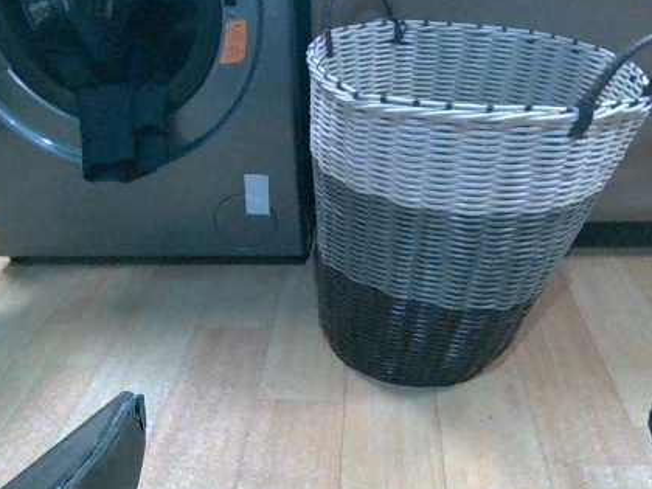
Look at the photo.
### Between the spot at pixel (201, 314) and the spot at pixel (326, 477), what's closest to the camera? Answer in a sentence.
In this photo, of the spot at pixel (201, 314) and the spot at pixel (326, 477), the one closer to the camera is the spot at pixel (326, 477).

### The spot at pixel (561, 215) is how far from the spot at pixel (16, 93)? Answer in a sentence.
The distance separating the spot at pixel (16, 93) and the spot at pixel (561, 215) is roughly 76.9 centimetres.

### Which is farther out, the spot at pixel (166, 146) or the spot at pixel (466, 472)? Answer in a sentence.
As for the spot at pixel (166, 146) and the spot at pixel (466, 472), the farther away is the spot at pixel (166, 146).

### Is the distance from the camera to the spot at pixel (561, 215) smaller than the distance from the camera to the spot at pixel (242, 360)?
Yes.

